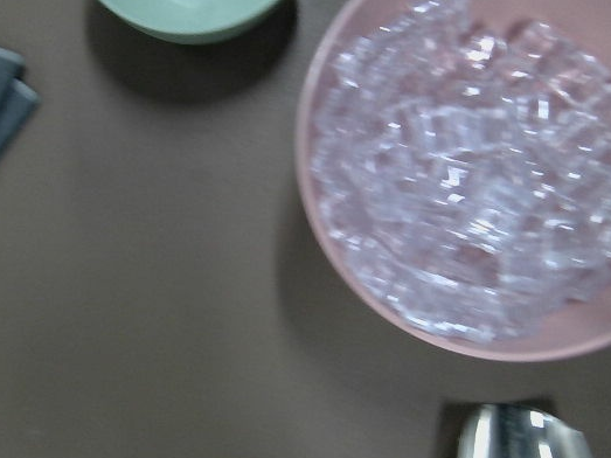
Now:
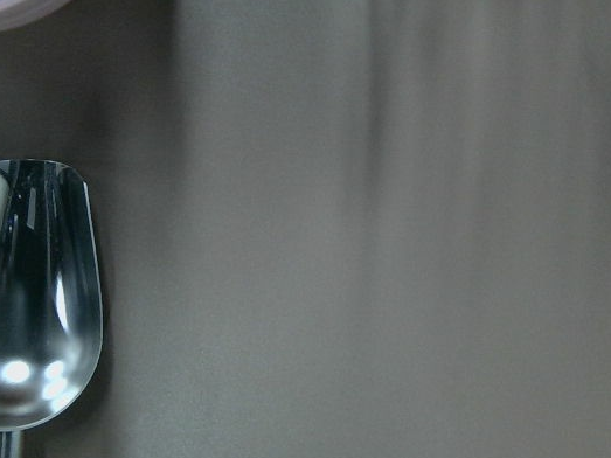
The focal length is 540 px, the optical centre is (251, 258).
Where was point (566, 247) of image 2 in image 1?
out of view
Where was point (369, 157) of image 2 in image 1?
out of view
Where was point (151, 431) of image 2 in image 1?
out of view
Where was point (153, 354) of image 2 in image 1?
out of view
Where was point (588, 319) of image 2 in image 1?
out of view
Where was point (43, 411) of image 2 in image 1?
out of view
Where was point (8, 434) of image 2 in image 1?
out of view
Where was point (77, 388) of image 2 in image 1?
out of view
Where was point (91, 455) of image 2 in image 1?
out of view
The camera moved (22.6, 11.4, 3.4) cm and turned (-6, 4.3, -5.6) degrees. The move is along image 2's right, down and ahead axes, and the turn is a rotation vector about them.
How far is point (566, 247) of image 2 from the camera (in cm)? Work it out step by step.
Same point in image 1: out of view, so can't triangulate
Depth by eye ≈ 34.4 cm
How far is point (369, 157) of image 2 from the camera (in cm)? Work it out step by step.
Same point in image 1: out of view, so can't triangulate
Depth by eye ≈ 33.0 cm
